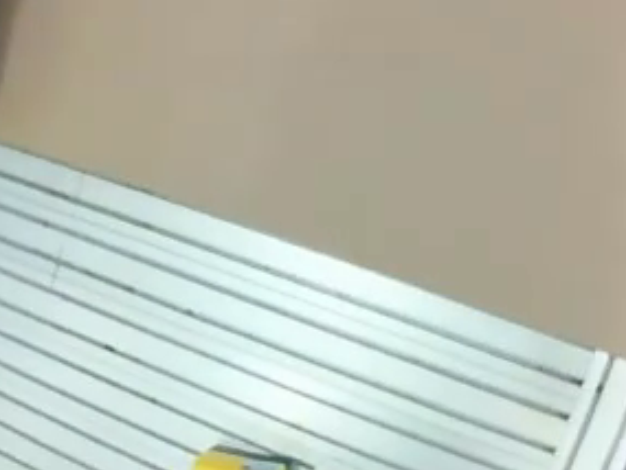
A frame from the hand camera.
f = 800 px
the white slatted panel at (203, 332) observed depth (mm) = 687
point (352, 150) observed depth (mm) = 511
point (431, 238) observed depth (mm) = 501
point (446, 431) observed depth (mm) = 639
